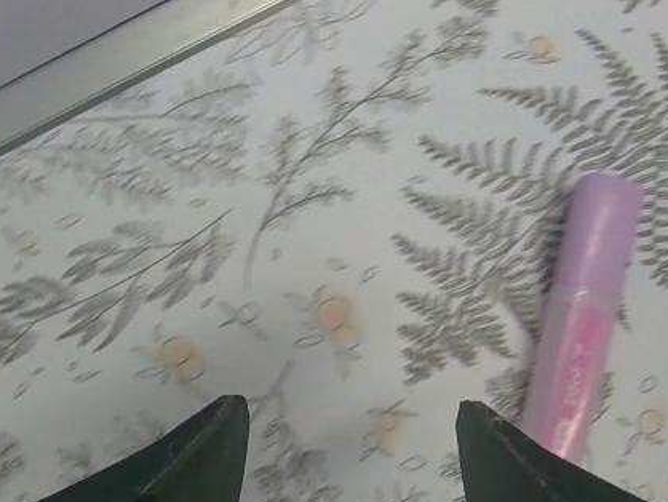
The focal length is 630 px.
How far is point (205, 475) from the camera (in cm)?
11.2
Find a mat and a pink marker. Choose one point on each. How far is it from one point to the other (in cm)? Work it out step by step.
Mat: at (350, 427), depth ≈ 22.5 cm
Pink marker: at (580, 323), depth ≈ 21.1 cm
Gap across the image ≈ 8.6 cm
Depth gap = 22.5 - 21.1 = 1.4 cm
Total distance = sqrt(gap across the image^2 + depth gap^2) = sqrt(8.6^2 + 1.4^2) = 8.7 cm
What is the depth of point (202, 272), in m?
0.225
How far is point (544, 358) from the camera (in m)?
0.216
